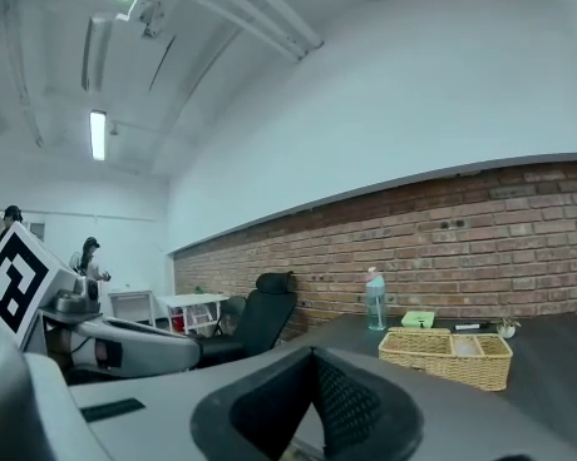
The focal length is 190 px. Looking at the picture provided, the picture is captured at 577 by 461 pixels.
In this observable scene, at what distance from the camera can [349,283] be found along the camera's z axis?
3.379ft

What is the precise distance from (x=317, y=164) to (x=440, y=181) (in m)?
0.68

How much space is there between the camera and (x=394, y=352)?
33.1 centimetres

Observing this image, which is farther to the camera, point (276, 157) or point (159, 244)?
point (159, 244)

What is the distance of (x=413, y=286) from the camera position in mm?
776

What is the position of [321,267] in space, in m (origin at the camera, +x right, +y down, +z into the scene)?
(0.211, 0.236, 1.182)

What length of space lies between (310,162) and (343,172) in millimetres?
258

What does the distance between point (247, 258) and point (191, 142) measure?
2492 millimetres

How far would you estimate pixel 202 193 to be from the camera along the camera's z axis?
2.41 meters

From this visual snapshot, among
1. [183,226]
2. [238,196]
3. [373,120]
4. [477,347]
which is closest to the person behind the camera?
[477,347]

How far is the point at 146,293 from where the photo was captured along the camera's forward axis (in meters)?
3.18

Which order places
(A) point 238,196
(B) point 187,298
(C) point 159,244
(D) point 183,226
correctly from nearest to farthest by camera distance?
(A) point 238,196, (B) point 187,298, (D) point 183,226, (C) point 159,244

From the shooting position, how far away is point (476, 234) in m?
0.60

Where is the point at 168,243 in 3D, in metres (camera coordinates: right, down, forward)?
(-2.477, 0.220, 3.675)

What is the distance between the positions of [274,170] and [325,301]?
992mm

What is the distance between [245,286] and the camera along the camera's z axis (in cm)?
177.2

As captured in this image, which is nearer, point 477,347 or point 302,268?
point 477,347

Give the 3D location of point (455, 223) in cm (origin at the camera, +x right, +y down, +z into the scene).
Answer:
(75.8, -5.4, 67.4)

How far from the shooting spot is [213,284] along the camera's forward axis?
2.29 metres

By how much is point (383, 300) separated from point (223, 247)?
1834 millimetres

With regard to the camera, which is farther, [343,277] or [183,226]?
[183,226]

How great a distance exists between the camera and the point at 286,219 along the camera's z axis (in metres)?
1.45
